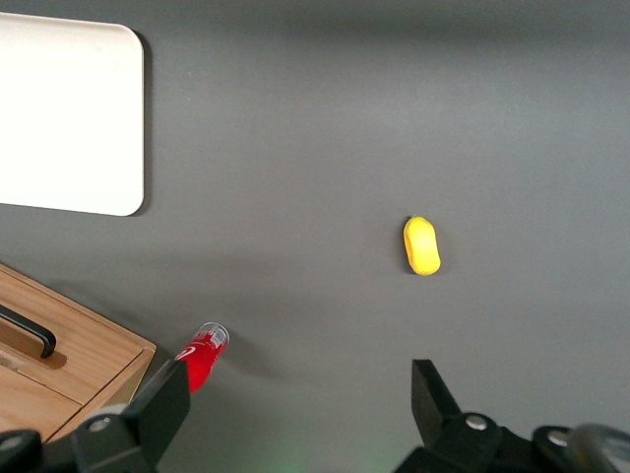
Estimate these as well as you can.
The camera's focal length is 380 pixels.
Determine whether the lemon is wider than 9cm. Return JSON. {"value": false}
What is the real-world size of the lemon at its longest? (Unit: centimetres) Return JSON. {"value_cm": 8.5}
Let me check the distance from the coke bottle @ (202,355) to the tray @ (69,116). (Unit: centimetres) Return JSON. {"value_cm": 39.5}
